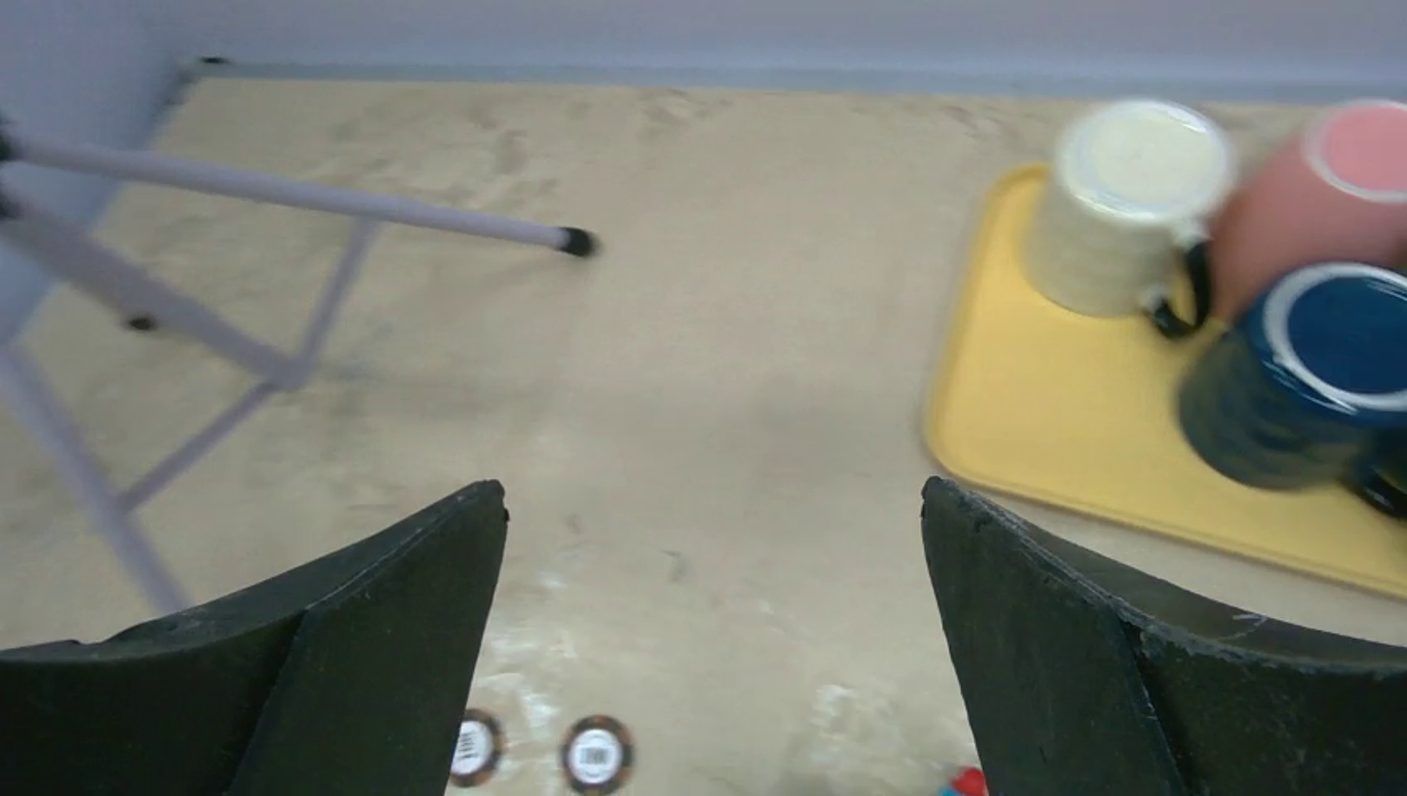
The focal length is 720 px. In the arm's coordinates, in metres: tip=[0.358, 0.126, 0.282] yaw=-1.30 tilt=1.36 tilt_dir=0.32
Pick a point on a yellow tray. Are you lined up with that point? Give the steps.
Yellow tray: pixel (1047, 415)
Going straight down, the gripper lands at: (823, 716)
Offset right in the picture ≈ 0.138 m
Offset up in the picture ≈ 0.150 m
Picture right, in the arm's axes = (cos(yaw), sin(yaw)) = (cos(-1.30), sin(-1.30)) = (0.267, -0.964)
Picture up, in the arm's axes = (-sin(yaw), cos(yaw)) = (0.964, 0.267)
Move = offset right × picture right + offset up × picture up = 0.138 × (0.267, -0.964) + 0.150 × (0.964, 0.267) = (0.181, -0.093) m
Target = tip + move = (0.358, 0.126) + (0.181, -0.093) = (0.539, 0.033) m
Length of the move = √(0.181² + (-0.093)²) = 0.203 m
Lined up (within 0.02 m)? 0.203 ≥ 0.02, so no
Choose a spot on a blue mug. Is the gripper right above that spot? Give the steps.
Blue mug: pixel (1291, 393)
Going straight down, the gripper lands at: (823, 716)
Offset right in the picture ≈ 0.217 m
Offset up in the picture ≈ 0.109 m
Picture right, in the arm's axes = (cos(yaw), sin(yaw)) = (cos(-1.30), sin(-1.30)) = (0.267, -0.964)
Picture up, in the arm's axes = (-sin(yaw), cos(yaw)) = (0.964, 0.267)
Move = offset right × picture right + offset up × picture up = 0.217 × (0.267, -0.964) + 0.109 × (0.964, 0.267) = (0.163, -0.180) m
Target = tip + move = (0.358, 0.126) + (0.163, -0.180) = (0.521, -0.054) m
Length of the move = √(0.163² + (-0.180)²) = 0.243 m
Lined up (within 0.02 m)? 0.243 ≥ 0.02, so no
